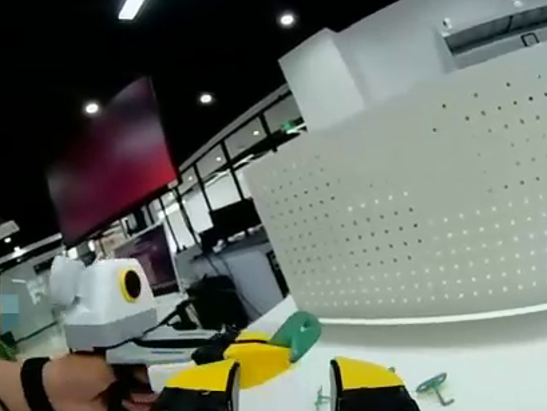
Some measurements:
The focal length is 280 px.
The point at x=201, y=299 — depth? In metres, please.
2.680 metres
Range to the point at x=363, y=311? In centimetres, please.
50.1 centimetres
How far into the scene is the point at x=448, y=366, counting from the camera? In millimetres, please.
284 millimetres
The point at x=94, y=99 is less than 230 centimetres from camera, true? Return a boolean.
false
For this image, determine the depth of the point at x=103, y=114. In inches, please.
28.9 inches
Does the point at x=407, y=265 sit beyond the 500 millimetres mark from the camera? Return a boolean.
false
